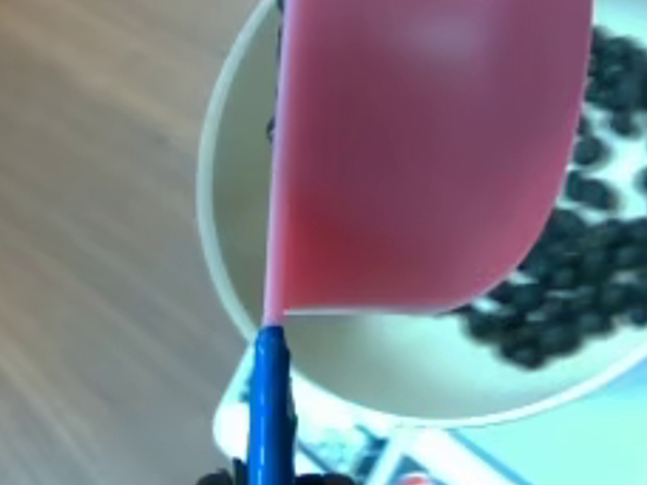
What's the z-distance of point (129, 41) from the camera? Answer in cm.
I'd say 48.7 cm.

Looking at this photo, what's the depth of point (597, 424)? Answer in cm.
Close to 28.9 cm.

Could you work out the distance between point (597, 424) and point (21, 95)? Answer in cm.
About 38.0 cm.

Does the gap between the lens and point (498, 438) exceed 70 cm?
no

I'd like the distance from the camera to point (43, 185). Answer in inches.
About 19.5 in.

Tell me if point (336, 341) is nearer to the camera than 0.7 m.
yes

